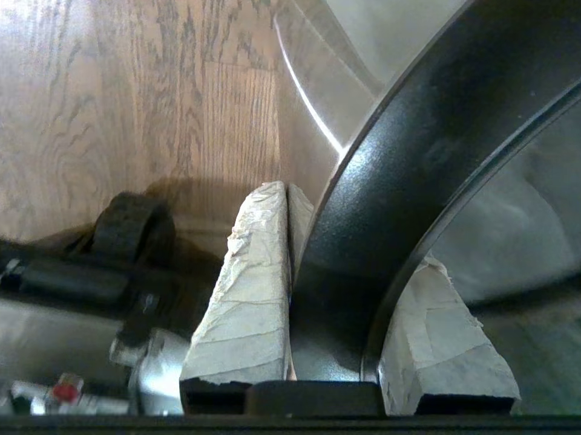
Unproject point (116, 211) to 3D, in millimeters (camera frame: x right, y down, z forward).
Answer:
(-217, -8, 485)

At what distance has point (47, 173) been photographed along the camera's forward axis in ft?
1.84

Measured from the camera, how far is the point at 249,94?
48.4 cm

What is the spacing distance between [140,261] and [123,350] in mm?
142

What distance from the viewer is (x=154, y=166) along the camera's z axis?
543 mm

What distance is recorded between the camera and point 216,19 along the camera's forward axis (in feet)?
1.46

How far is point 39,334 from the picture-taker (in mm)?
359

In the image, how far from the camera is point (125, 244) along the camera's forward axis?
1.493 feet

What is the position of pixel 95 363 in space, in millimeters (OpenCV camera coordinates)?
(-190, 142, 376)

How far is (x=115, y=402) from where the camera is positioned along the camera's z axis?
0.42 metres

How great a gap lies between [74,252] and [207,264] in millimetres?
230

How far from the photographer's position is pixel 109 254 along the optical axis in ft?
1.48

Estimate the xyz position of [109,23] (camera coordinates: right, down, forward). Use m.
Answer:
(-0.212, -0.227, 0.453)

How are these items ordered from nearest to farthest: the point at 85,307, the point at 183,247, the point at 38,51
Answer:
1. the point at 85,307
2. the point at 38,51
3. the point at 183,247

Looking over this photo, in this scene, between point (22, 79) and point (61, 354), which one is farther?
point (22, 79)

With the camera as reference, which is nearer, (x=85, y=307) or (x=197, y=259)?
(x=85, y=307)

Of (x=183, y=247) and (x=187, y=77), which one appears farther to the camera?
(x=183, y=247)

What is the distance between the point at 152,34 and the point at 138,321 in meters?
0.33

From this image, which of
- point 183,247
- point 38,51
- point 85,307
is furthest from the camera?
point 183,247

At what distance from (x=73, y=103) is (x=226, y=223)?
0.26m

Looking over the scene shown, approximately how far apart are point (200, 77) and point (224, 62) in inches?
1.46

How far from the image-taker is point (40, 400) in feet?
1.40

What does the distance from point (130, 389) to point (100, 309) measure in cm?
10.4
